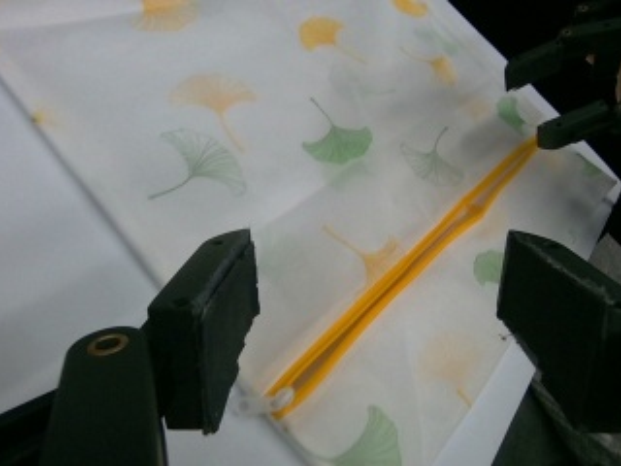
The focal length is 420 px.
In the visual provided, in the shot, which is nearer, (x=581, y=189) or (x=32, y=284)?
(x=32, y=284)

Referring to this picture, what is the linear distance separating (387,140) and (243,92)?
11.0 centimetres

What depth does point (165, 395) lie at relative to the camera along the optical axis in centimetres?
7.4

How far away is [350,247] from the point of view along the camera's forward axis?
25.9 cm

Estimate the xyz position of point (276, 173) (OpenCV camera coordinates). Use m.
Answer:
(-0.021, -0.037, 0.265)

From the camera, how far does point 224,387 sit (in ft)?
0.271

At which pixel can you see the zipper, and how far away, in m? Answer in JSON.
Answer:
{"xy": [396, 278], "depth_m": 0.261}

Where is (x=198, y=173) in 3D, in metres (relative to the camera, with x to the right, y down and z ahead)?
(-0.063, -0.034, 0.245)

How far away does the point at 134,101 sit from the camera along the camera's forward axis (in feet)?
0.824

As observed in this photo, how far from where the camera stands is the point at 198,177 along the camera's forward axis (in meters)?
0.244

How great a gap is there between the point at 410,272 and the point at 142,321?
15.7cm

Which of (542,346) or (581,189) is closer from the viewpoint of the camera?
(542,346)

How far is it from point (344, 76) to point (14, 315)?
0.265 m

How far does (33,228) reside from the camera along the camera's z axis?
0.660 ft

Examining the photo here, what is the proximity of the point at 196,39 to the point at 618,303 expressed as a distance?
298 mm

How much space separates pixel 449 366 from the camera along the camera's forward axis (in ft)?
0.808

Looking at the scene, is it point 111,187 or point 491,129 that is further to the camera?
point 491,129

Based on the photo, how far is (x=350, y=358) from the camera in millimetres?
226
